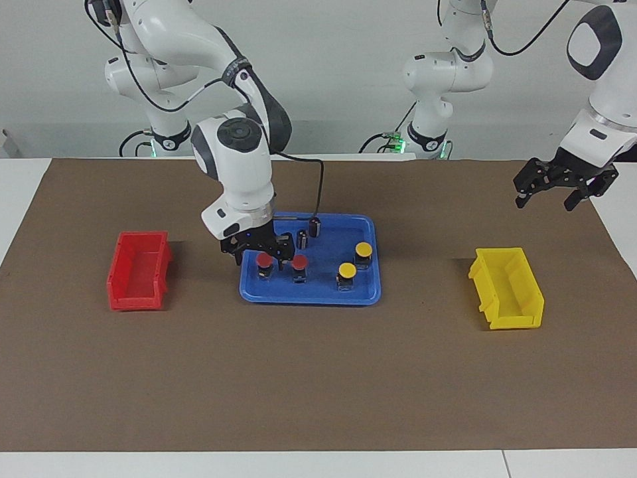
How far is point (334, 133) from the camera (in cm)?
196.5
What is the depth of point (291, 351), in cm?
89.8
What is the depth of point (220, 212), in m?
0.71
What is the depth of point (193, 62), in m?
0.75
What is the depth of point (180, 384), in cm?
85.2
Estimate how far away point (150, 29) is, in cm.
69.4
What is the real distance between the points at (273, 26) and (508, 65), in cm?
99.4
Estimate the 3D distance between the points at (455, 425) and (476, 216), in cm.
56.5
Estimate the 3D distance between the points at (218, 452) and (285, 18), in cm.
143.1
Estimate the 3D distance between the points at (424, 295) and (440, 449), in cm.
33.6
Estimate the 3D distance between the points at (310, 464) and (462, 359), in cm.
39.3
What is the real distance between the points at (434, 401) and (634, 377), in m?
0.45
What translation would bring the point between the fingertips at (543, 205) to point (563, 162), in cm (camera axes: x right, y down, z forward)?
-2.8, -6.0, -10.1
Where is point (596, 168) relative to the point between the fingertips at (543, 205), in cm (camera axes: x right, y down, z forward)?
0.7, -4.6, -12.5
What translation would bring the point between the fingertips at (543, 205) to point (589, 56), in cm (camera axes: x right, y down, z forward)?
-4.5, -19.3, -18.4
